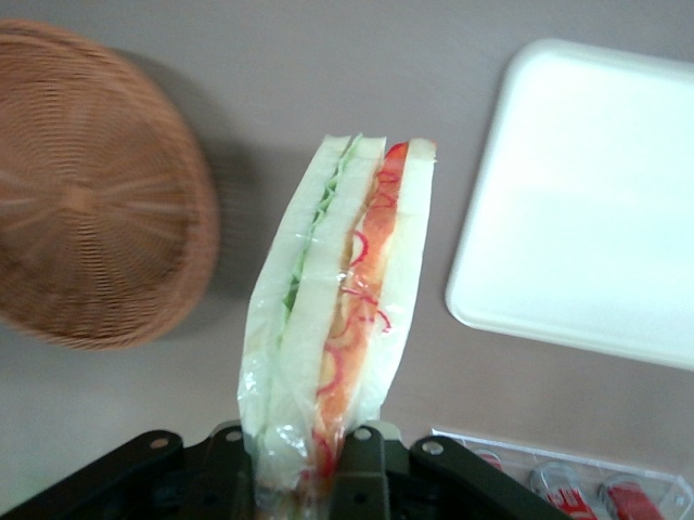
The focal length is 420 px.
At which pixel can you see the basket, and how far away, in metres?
(92, 199), 0.411 metres

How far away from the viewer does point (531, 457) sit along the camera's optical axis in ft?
1.643

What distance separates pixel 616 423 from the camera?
0.476 m

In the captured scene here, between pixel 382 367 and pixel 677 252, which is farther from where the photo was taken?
pixel 677 252

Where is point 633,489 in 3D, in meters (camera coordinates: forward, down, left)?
(0.495, 0.264, -0.335)

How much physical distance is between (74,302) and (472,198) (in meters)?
0.422

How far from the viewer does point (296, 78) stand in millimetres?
371

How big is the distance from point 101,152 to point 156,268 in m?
0.120

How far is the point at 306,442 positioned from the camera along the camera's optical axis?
10.3 cm

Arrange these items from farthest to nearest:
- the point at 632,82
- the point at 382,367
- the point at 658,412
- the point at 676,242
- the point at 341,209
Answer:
the point at 658,412
the point at 676,242
the point at 632,82
the point at 341,209
the point at 382,367

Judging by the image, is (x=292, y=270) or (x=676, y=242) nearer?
(x=292, y=270)

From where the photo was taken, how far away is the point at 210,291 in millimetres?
449

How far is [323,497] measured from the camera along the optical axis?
100 mm

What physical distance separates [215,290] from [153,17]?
258 mm

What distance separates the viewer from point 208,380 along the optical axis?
491mm

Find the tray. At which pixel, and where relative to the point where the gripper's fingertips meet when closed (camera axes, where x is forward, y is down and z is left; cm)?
(591,207), offset (22.9, -10.7, -23.9)

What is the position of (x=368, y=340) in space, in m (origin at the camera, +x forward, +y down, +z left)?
(0.116, 0.021, -0.005)

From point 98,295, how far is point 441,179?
36.9 centimetres

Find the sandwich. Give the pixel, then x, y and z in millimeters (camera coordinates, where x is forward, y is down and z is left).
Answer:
(337, 314), at (117, 14, 3)

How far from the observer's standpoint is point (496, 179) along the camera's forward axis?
38.8 cm
